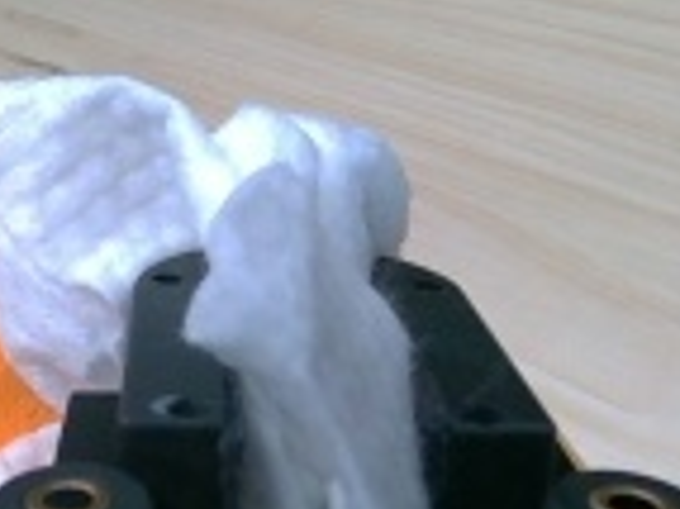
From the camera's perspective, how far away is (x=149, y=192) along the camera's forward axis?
0.352ft

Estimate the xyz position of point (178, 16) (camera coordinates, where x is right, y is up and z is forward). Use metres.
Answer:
(-0.067, 0.098, 0.420)

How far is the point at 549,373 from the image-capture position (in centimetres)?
23.9

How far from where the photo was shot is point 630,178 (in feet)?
0.93

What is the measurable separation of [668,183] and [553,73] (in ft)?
0.21

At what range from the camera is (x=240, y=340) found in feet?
0.27

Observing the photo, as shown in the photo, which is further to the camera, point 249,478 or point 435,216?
point 435,216

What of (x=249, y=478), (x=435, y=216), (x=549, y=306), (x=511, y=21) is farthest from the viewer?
(x=511, y=21)

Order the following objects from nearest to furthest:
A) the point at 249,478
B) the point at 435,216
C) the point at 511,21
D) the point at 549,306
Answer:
1. the point at 249,478
2. the point at 549,306
3. the point at 435,216
4. the point at 511,21

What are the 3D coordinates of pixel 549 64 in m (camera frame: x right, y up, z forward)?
(0.063, 0.059, 0.335)

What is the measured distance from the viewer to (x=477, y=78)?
1.106 ft

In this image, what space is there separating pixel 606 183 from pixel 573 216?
15 millimetres

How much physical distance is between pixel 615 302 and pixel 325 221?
6.76 inches

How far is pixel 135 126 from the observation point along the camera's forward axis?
4.43 inches

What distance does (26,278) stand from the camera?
0.10 metres

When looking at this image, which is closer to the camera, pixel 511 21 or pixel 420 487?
pixel 420 487

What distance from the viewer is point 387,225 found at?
0.11 metres

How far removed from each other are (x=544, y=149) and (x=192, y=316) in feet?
0.76

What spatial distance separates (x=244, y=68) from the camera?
37.4 cm

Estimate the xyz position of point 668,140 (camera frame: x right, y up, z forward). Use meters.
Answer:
(0.086, 0.031, 0.294)

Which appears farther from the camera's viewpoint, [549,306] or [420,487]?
[549,306]

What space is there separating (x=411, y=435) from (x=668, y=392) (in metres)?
0.16

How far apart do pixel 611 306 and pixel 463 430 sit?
18.2 cm
